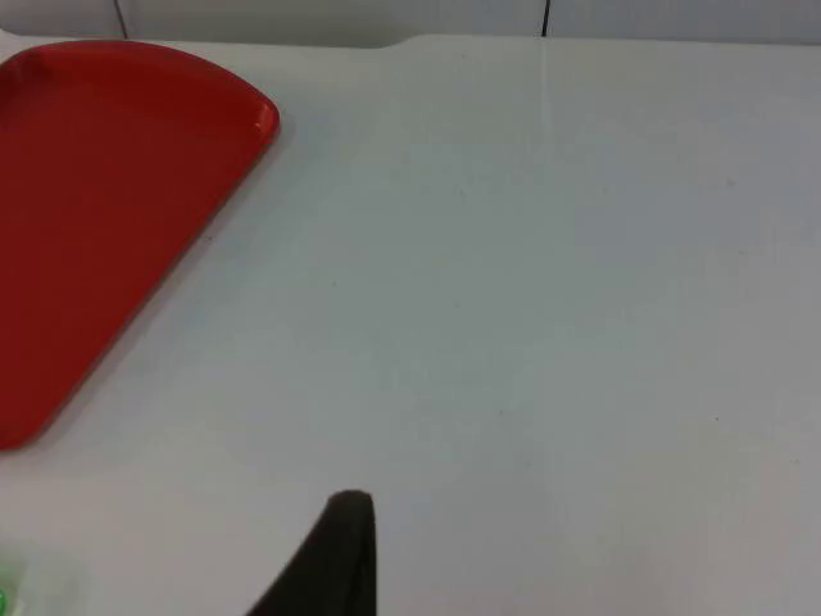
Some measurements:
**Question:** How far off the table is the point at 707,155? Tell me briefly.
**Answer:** It's 0.0 cm up.

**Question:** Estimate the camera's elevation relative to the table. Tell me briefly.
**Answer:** The camera is at 38.3 cm.

